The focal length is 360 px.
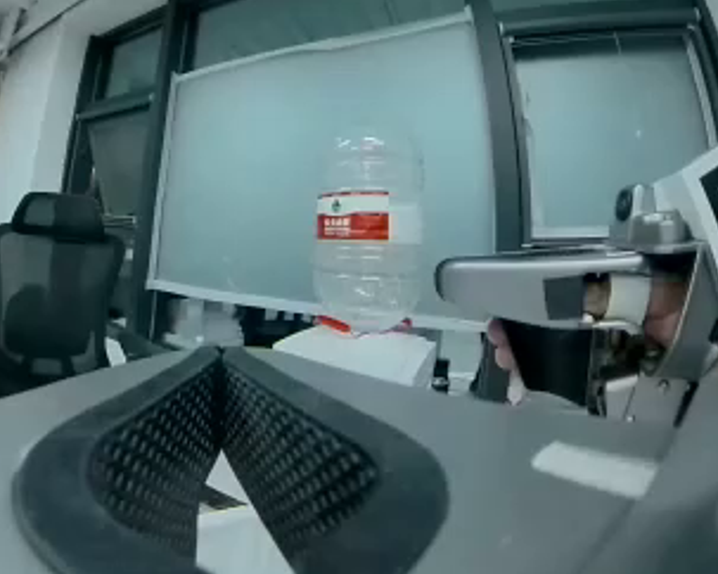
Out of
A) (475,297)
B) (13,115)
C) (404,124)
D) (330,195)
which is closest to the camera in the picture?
(475,297)

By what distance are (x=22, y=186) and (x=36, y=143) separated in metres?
0.32

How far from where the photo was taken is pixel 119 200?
5.767 ft

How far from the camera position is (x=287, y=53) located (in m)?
1.43

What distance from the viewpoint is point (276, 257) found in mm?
1544

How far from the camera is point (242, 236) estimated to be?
157.0 cm

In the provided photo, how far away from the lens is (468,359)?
142.3cm

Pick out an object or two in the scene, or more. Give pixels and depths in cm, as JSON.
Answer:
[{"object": "bottle", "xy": [366, 228], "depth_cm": 72.9}]

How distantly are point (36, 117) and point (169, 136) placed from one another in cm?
108.5

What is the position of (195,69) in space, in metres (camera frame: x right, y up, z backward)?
(-0.863, 1.220, -1.621)

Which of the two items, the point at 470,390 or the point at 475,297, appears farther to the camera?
the point at 470,390

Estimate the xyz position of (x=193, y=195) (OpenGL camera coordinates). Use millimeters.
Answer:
(-811, 437, -1618)

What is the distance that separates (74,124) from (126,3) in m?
0.94

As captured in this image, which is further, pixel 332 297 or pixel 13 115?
pixel 13 115

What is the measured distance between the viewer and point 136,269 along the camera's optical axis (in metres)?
1.63

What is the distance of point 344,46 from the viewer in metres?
1.37

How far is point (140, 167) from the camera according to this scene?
1692mm

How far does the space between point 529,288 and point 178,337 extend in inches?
76.20
